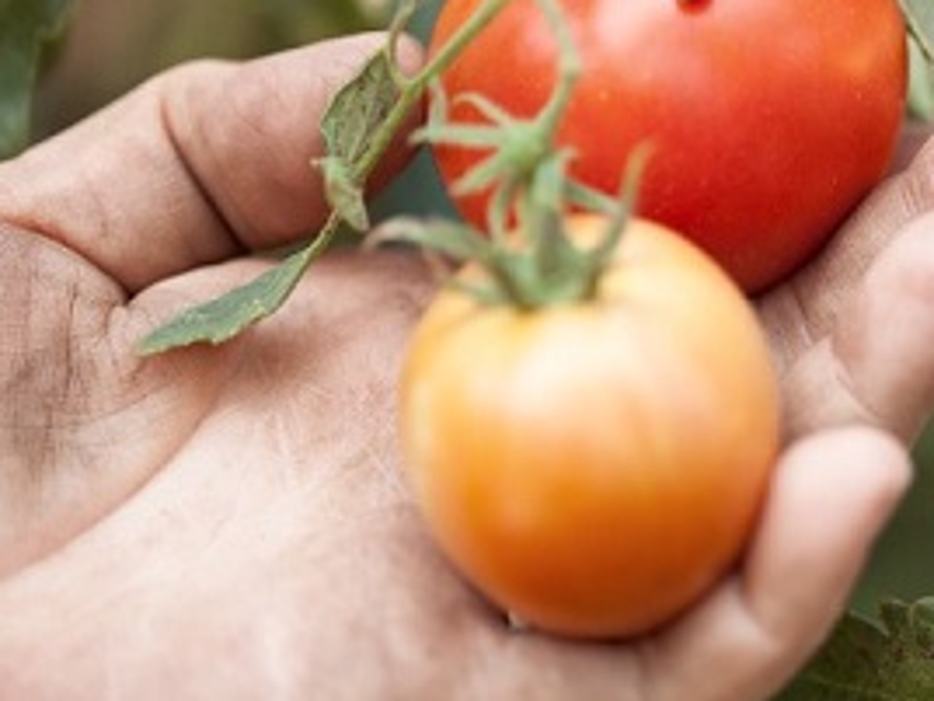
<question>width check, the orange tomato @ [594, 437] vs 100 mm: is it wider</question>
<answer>Nope.</answer>
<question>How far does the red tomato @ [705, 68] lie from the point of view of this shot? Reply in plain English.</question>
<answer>The red tomato @ [705, 68] has a depth from the camera of 522 mm.</answer>
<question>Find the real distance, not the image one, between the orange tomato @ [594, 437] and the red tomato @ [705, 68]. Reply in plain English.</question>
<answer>Going straight from the orange tomato @ [594, 437] to the red tomato @ [705, 68] covers 75 mm.</answer>
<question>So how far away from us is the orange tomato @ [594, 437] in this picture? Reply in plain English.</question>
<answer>In camera coordinates, the orange tomato @ [594, 437] has a depth of 466 mm.</answer>
